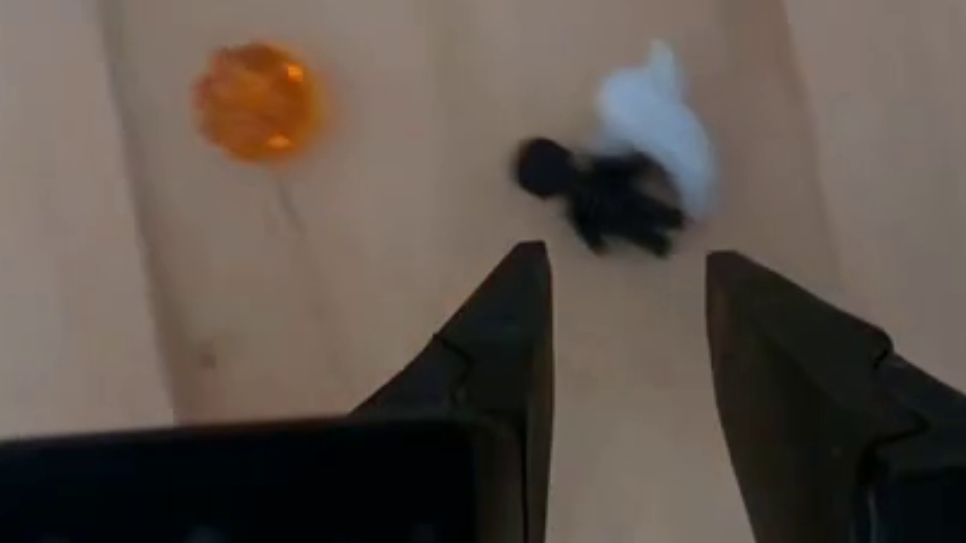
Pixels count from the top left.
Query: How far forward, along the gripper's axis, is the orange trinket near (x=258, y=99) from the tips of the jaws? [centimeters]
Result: 5.1 cm more.
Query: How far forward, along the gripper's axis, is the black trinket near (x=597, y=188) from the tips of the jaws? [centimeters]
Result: 4.3 cm more.
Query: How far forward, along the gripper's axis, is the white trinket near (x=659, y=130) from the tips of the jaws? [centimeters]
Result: 5.2 cm more.
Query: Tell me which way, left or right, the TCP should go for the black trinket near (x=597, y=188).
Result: Looks like left.
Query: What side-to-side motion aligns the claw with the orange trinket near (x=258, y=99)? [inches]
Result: Maybe 3.1 in to the left.
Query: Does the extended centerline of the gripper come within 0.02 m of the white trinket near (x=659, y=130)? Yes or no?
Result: Yes.
